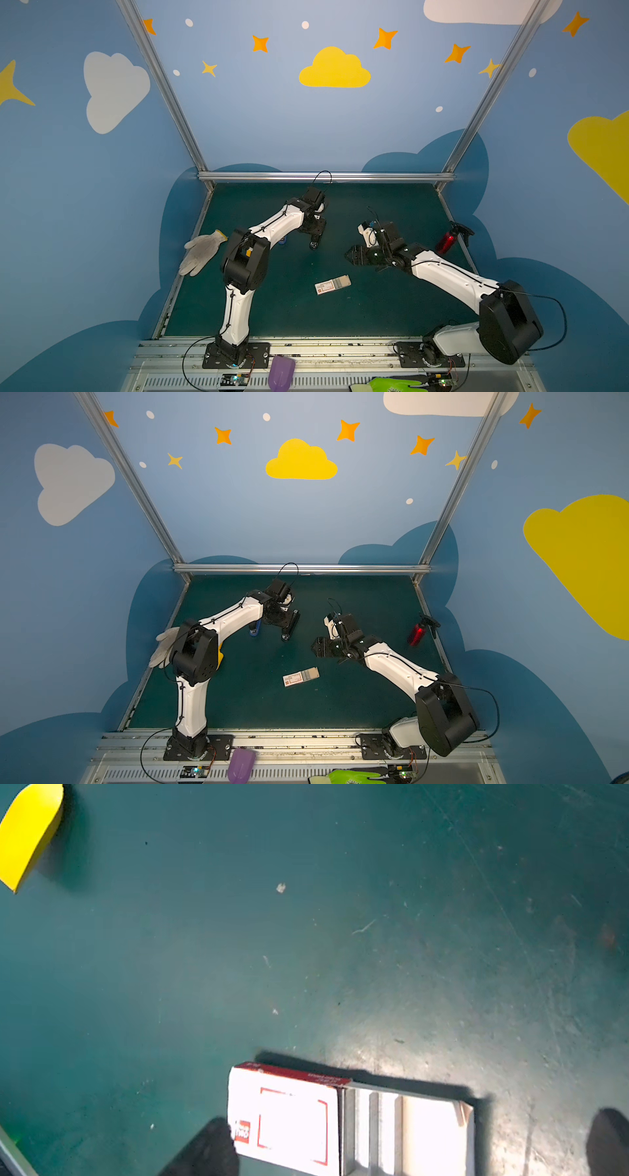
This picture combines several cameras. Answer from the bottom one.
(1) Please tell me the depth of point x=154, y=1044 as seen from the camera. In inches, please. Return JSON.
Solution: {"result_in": 13.1}
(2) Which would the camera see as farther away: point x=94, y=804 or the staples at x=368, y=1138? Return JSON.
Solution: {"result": "point x=94, y=804"}
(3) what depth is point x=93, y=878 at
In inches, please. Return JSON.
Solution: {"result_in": 14.8}
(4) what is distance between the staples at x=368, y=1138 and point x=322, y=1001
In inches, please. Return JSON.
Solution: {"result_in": 2.5}
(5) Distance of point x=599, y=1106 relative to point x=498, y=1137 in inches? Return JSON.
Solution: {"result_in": 1.6}
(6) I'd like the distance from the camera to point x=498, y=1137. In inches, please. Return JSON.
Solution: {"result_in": 7.4}
